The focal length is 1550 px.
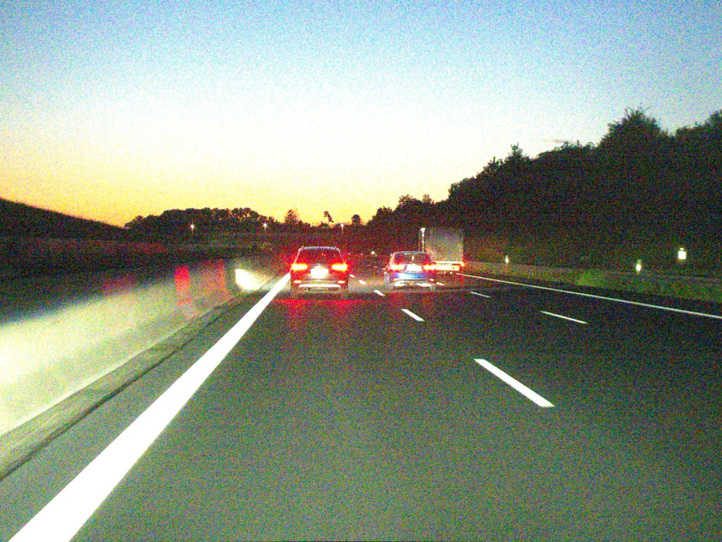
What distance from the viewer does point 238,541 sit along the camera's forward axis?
26.8ft

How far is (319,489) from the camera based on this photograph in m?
9.95

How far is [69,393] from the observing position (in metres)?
15.0

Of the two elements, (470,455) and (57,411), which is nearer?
(470,455)

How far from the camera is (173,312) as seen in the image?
26.8 meters

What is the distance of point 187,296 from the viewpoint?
1163 inches

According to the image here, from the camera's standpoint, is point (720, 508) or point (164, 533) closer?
point (164, 533)

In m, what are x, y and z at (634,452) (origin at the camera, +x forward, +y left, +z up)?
(11.92, -2.10, -1.38)

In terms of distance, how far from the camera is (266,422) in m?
13.4

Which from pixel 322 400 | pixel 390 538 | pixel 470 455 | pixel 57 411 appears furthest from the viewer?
pixel 322 400

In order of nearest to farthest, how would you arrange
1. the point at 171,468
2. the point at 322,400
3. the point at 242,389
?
the point at 171,468 < the point at 322,400 < the point at 242,389

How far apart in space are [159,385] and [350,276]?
27.6m

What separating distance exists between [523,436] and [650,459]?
1480mm

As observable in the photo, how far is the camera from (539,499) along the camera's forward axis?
9.57 metres

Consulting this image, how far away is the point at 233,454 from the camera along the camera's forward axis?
11.5 m

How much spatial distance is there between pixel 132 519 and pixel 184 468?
2016 millimetres

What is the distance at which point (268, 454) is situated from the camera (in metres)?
11.5

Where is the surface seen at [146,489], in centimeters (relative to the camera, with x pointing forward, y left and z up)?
(982, 136, -138)

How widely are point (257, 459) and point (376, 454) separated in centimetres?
104

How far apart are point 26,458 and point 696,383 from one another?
9.21m

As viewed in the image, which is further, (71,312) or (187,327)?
(187,327)

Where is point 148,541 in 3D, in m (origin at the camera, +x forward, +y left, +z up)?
(8.12, 1.12, -1.41)

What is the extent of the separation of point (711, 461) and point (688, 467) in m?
0.49
